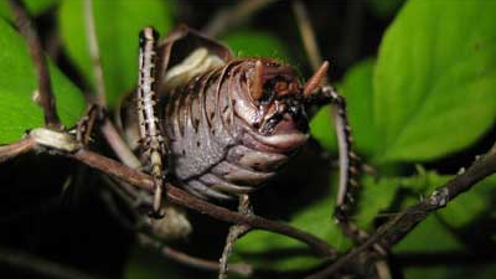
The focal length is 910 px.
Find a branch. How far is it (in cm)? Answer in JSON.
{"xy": [199, 203], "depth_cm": 8.6}
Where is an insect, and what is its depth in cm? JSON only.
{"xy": [222, 115], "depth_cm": 9.1}
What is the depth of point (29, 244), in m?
0.121
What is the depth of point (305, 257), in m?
0.105
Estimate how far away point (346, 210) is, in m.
0.103
